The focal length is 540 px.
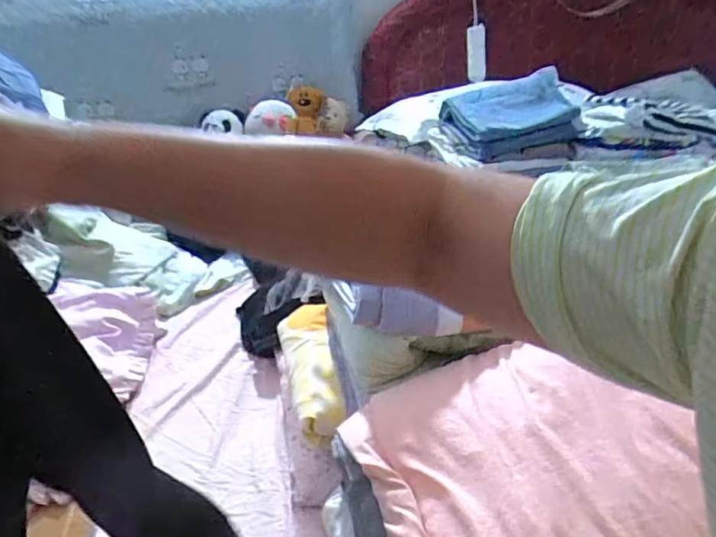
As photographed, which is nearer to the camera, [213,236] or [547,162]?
[213,236]

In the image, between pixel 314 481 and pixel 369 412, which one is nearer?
pixel 369 412

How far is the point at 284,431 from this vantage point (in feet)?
2.646

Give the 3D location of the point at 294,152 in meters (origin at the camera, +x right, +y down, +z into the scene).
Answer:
(-0.035, -0.064, 0.299)

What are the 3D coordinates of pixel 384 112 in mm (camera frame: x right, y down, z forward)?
(79, -463, 1597)

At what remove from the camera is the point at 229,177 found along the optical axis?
30.5cm

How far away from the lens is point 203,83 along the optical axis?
1.815 meters

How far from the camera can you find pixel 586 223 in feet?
0.807

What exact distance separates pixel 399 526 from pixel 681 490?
0.784 feet

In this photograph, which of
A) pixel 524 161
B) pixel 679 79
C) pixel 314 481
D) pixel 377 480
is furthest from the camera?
pixel 679 79

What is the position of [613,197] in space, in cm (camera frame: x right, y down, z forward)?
(11.9, -3.3, 24.9)

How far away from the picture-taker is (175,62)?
1774mm

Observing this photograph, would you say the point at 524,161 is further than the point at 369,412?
Yes

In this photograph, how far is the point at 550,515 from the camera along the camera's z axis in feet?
1.431

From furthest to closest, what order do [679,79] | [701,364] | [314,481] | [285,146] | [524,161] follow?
[679,79]
[524,161]
[314,481]
[285,146]
[701,364]

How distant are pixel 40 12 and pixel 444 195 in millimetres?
1914

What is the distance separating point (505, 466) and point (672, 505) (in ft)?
0.444

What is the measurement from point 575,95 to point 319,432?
147.7 centimetres

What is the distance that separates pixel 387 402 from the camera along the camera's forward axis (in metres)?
0.588

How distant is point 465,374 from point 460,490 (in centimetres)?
14.6

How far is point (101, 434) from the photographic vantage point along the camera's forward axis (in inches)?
19.30

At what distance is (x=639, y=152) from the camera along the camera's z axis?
4.084 ft

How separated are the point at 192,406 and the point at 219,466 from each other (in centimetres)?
13.9
